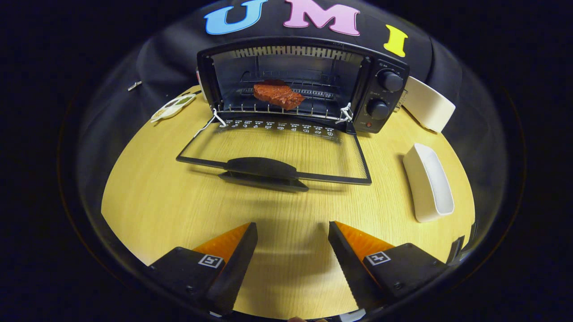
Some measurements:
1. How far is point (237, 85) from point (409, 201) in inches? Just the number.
16.1
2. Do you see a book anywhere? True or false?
False
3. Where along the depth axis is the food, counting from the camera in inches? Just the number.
8.2
